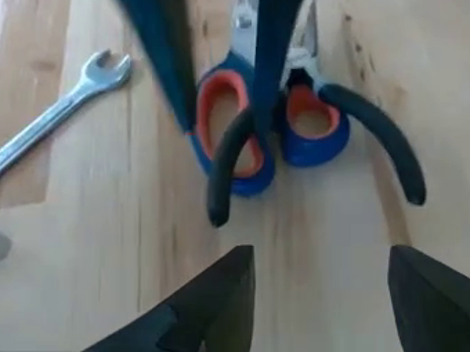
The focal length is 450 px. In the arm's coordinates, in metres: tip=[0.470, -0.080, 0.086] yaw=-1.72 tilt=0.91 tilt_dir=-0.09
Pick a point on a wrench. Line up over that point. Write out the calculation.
Wrench: pixel (17, 144)
Where the gripper would land: (330, 347)
Error right in the image: about -0.163 m
Error up in the image: about 0.104 m
Image right, in the arm's axes = (cos(yaw), sin(yaw)) = (cos(-1.72), sin(-1.72)) = (-0.149, -0.989)
Image up, in the arm's axes = (-sin(yaw), cos(yaw)) = (0.989, -0.149)
Move = error right * image right + error up * image up = -0.163 * (-0.149, -0.989) + 0.104 * (0.989, -0.149) = (0.127, 0.146) m
New position = tip + move = (0.470, -0.080) + (0.127, 0.146) = (0.597, 0.066) m
Length of the move = sqrt(0.127^2 + 0.146^2) = 0.194 m
Lined up to begin with (within 0.02 m)? 0.194 >= 0.02, so no
